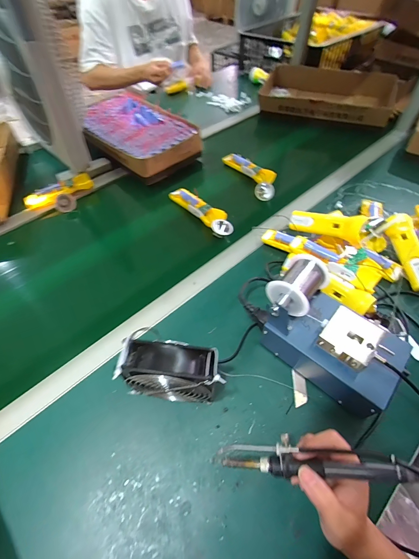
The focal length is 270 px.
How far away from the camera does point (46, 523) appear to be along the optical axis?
331 millimetres

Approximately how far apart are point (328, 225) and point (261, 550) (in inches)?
20.12

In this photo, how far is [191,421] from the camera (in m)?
0.392

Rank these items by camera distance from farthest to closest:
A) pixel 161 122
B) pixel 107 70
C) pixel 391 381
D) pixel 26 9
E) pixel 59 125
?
pixel 107 70 > pixel 161 122 > pixel 59 125 > pixel 26 9 > pixel 391 381

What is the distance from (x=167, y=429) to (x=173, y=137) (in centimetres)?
68.7

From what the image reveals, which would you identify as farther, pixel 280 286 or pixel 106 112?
pixel 106 112

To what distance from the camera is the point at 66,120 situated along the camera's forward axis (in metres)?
0.614

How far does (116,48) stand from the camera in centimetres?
105.8

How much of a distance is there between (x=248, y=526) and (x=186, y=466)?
0.097 metres

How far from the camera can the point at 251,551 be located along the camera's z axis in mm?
313

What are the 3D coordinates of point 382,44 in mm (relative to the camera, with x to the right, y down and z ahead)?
(650, -879, 1010)

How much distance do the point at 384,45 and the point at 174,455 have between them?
144.8cm

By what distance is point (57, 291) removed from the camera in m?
1.075

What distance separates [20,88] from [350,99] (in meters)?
0.940

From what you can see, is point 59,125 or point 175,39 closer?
point 59,125

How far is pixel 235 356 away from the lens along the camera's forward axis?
1.477ft

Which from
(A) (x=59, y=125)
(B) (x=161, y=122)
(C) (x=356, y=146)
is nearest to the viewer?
(A) (x=59, y=125)

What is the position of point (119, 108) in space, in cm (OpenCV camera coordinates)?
(-27.8, -53.0, 83.5)

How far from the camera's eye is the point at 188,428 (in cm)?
38.7

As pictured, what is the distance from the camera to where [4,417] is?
0.402 metres

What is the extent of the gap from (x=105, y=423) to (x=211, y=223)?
42.4cm

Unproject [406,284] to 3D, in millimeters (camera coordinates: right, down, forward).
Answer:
(371, 10, 509)

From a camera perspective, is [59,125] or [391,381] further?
[59,125]
